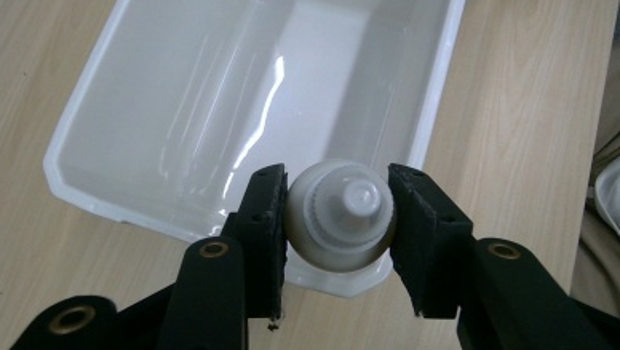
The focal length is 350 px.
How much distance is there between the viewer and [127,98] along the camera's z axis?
213 mm

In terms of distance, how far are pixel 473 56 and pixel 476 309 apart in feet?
0.972

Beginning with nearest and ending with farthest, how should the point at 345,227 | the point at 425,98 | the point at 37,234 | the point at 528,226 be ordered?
the point at 345,227, the point at 425,98, the point at 528,226, the point at 37,234

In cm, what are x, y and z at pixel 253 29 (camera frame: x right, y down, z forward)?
(-5.3, -13.7, 32.3)

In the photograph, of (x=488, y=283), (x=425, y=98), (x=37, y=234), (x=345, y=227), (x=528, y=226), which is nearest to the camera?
(x=488, y=283)

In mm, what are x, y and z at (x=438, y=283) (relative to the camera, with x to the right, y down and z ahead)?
(29, 24, 78)

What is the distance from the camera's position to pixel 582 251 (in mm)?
351

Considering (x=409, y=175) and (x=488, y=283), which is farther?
(x=409, y=175)

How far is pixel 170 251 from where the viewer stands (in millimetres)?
288

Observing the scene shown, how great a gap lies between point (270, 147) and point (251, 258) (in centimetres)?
23.0

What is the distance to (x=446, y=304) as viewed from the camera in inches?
3.12

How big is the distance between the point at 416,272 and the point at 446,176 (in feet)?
0.734

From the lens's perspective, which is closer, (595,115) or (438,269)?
(438,269)

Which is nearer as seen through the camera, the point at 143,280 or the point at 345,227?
the point at 345,227

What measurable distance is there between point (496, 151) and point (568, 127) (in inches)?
2.56

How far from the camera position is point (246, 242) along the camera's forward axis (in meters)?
0.075

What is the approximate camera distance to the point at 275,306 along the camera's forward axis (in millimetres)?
79

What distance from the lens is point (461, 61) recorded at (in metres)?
0.309

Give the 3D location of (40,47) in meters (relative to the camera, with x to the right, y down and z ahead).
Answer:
(-0.272, -0.129, 0.343)

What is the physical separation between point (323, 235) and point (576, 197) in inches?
11.25

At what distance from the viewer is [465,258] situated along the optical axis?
0.243ft

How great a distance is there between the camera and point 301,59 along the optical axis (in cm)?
31.5

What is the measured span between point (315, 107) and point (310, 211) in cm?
22.8
